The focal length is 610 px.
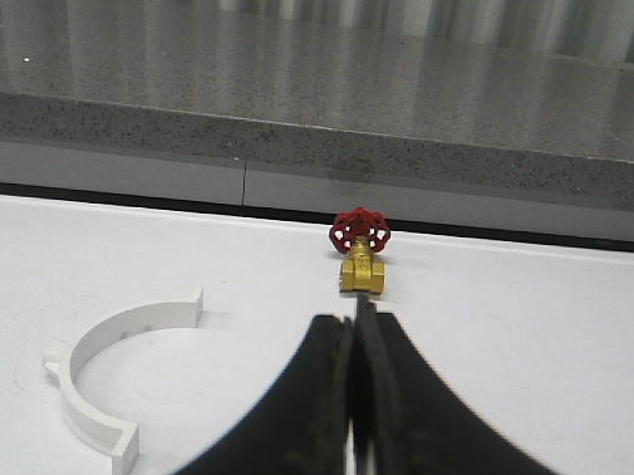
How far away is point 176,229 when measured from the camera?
55.3 centimetres

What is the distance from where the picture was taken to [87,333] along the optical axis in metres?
0.388

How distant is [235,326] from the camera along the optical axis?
1.443 ft

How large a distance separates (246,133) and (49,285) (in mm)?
201

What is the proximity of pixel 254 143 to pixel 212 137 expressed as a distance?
3.7cm

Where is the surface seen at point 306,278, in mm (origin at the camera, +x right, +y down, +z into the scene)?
(-8, 33, 503)

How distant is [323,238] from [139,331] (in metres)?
0.198

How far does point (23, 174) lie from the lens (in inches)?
22.86

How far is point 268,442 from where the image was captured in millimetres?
76

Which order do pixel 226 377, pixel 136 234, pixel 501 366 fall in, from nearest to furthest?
pixel 226 377, pixel 501 366, pixel 136 234

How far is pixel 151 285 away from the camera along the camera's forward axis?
0.473m

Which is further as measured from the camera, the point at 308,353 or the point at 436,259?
the point at 436,259

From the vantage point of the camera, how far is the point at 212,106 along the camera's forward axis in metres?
0.562

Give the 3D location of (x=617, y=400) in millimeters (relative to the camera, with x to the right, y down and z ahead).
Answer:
(197, 107, 402)

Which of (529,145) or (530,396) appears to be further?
(529,145)

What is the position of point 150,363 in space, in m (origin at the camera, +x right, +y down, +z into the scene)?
(-0.104, 0.079, 0.398)

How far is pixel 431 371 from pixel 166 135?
49.0cm

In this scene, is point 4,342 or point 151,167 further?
point 151,167

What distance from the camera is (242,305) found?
462mm

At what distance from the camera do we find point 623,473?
1.140 ft

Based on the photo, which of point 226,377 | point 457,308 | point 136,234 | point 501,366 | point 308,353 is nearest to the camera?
point 308,353

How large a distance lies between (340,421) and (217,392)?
31.1 cm

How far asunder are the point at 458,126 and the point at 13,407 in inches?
17.07
